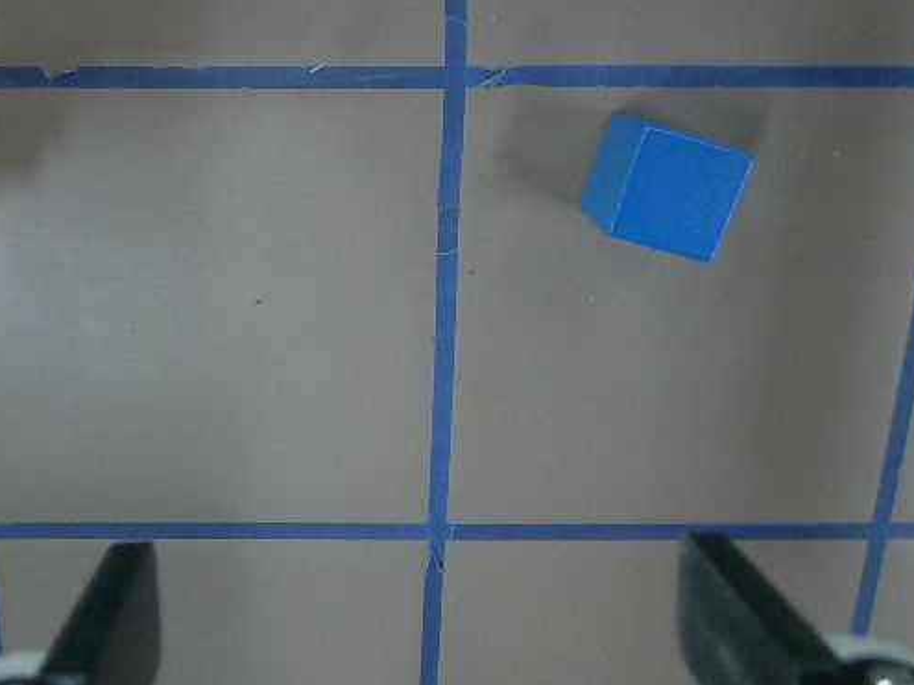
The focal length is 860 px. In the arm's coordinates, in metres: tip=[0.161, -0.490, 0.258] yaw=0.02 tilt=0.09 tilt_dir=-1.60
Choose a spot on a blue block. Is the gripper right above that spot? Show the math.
Blue block: pixel (663, 191)
Spot straight below the gripper: (376, 259)
Error right in the picture ≈ 0.119 m
Error up in the picture ≈ 0.039 m
Picture right, in the arm's axes = (cos(yaw), sin(yaw)) = (cos(0.02), sin(0.02)) = (1.000, 0.020)
Picture up, in the arm's axes = (-sin(yaw), cos(yaw)) = (-0.020, 1.000)
Move = error right × picture right + error up × picture up = 0.119 × (1.000, 0.020) + 0.039 × (-0.020, 1.000) = (0.118, 0.041) m
Target = tip + move = (0.161, -0.490) + (0.118, 0.041) = (0.279, -0.449) m
Distance to move = √(0.118² + 0.041²) = 0.125 m
Lined up (within 0.02 m)? 0.125 ≥ 0.02, so no
